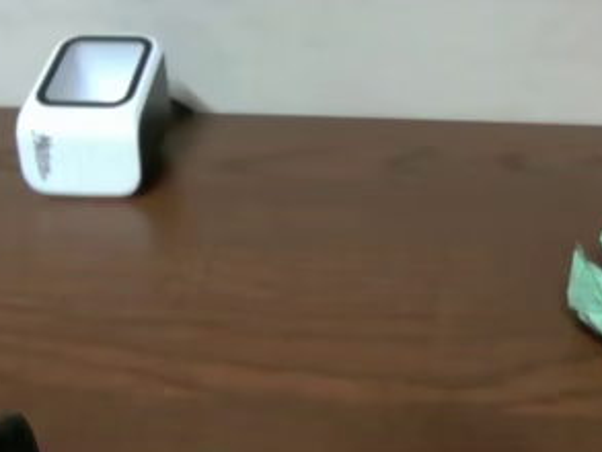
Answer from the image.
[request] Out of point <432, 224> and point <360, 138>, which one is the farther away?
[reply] point <360, 138>
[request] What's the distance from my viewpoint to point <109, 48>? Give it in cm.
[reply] 52.8
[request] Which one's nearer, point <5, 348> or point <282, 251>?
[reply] point <5, 348>
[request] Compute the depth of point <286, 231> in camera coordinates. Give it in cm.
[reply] 45.9
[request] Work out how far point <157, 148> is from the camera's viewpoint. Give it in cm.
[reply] 53.6
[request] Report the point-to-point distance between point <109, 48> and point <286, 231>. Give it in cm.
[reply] 21.0
